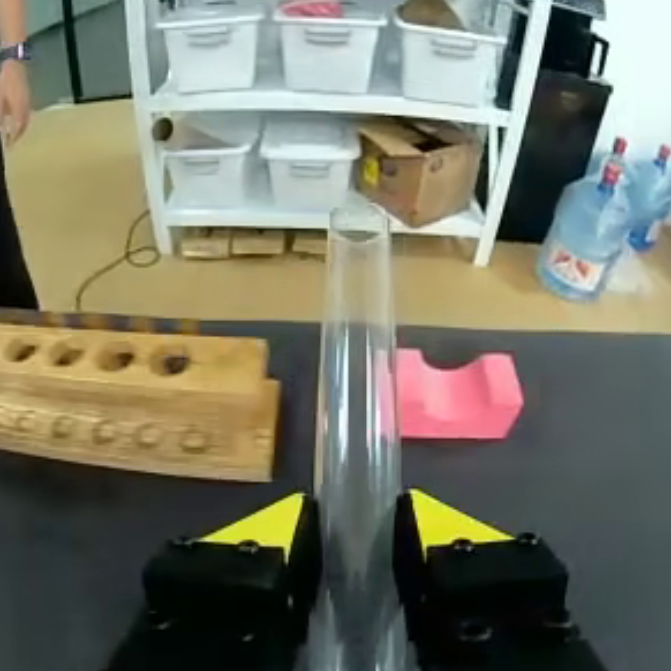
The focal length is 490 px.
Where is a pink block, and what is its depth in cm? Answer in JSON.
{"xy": [455, 393], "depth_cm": 30.3}
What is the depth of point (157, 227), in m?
1.55
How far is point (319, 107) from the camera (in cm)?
129.5
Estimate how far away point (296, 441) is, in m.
0.29
